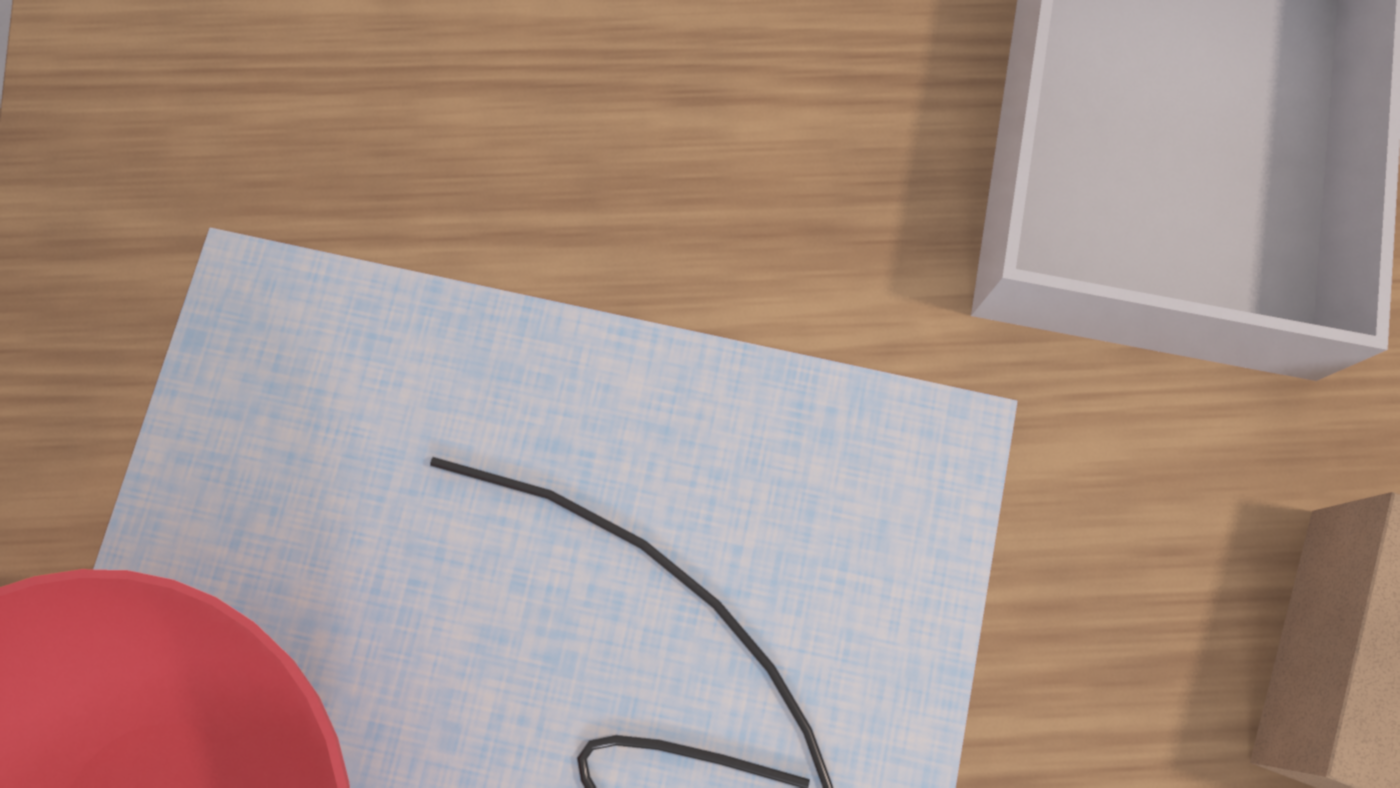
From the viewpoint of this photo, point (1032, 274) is 0.442 meters away.
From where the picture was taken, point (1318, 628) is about 0.434 meters away.
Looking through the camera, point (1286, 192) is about 0.502 meters away.
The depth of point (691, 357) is 0.485 meters.
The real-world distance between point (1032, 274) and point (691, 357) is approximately 0.144 meters.
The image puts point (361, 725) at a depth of 0.449 meters.
